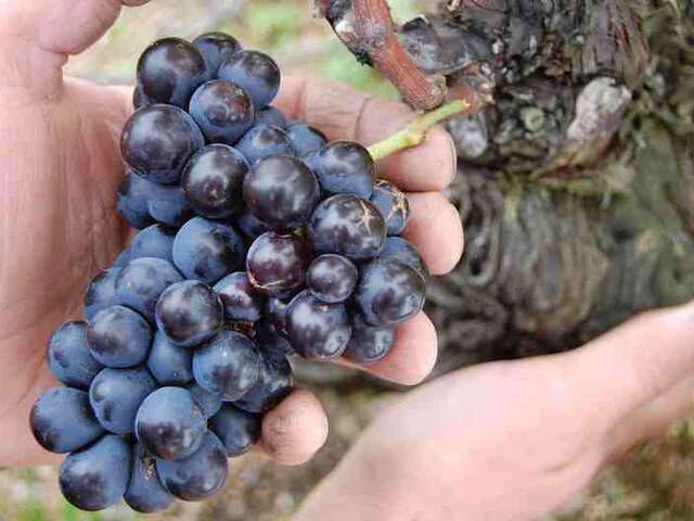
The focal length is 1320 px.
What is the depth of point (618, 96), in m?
0.356
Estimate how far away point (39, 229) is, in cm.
33.7
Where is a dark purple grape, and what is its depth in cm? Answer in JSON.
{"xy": [159, 142], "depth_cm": 28.2}
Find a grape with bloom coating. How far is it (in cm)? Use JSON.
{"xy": [347, 228], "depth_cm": 27.5}
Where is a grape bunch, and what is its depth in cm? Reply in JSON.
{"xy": [219, 280], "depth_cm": 28.5}
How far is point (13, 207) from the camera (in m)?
0.331
